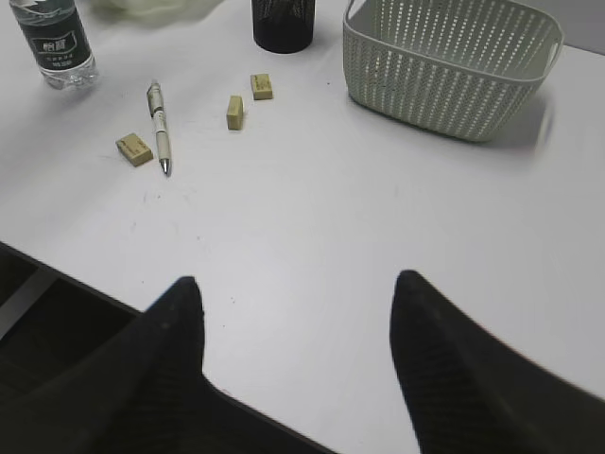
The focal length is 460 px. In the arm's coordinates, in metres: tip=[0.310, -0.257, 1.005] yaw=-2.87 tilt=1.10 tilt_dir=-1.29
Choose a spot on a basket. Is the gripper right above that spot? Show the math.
Basket: at (446, 66)
Spot straight below the gripper: below the image
Offset right in the image ~ 0.137 m
Offset up in the image ~ 0.306 m
Image right, in the arm's axes = (cos(yaw), sin(yaw)) = (cos(-2.87), sin(-2.87)) = (-0.963, -0.268)
Image up, in the arm's axes = (-sin(yaw), cos(yaw)) = (0.268, -0.963)
Move = offset right * image right + offset up * image up = 0.137 * (-0.963, -0.268) + 0.306 * (0.268, -0.963) = (-0.050, -0.331) m
Target = tip + move = (0.310, -0.257) + (-0.050, -0.331) = (0.260, -0.588) m
Length of the move = sqrt((-0.050)**2 + (-0.331)**2) = 0.335 m
Lined up (within 0.02 m)? 0.335 >= 0.02, so no
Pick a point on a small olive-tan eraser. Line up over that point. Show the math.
Small olive-tan eraser: at (236, 103)
Spot straight below the gripper: below the image
Offset right in the image ~ -0.062 m
Offset up in the image ~ 0.334 m
Image right, in the arm's axes = (cos(yaw), sin(yaw)) = (cos(-2.87), sin(-2.87)) = (-0.963, -0.268)
Image up, in the arm's axes = (-sin(yaw), cos(yaw)) = (0.268, -0.963)
Move = offset right * image right + offset up * image up = -0.062 * (-0.963, -0.268) + 0.334 * (0.268, -0.963) = (0.149, -0.305) m
Target = tip + move = (0.310, -0.257) + (0.149, -0.305) = (0.459, -0.562) m
Length of the move = sqrt(0.149**2 + (-0.305)**2) = 0.339 m
Lined up already (within 0.02 m)? 0.339 >= 0.02, so no
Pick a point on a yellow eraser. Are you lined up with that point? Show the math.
Yellow eraser: at (130, 146)
Spot straight below the gripper: below the image
Offset right in the image ~ -0.161 m
Offset up in the image ~ 0.278 m
Image right, in the arm's axes = (cos(yaw), sin(yaw)) = (cos(-2.87), sin(-2.87)) = (-0.963, -0.268)
Image up, in the arm's axes = (-sin(yaw), cos(yaw)) = (0.268, -0.963)
Move = offset right * image right + offset up * image up = -0.161 * (-0.963, -0.268) + 0.278 * (0.268, -0.963) = (0.230, -0.225) m
Target = tip + move = (0.310, -0.257) + (0.230, -0.225) = (0.540, -0.482) m
Length of the move = sqrt(0.230**2 + (-0.225)**2) = 0.322 m
Lined up (within 0.02 m)? 0.322 >= 0.02, so no
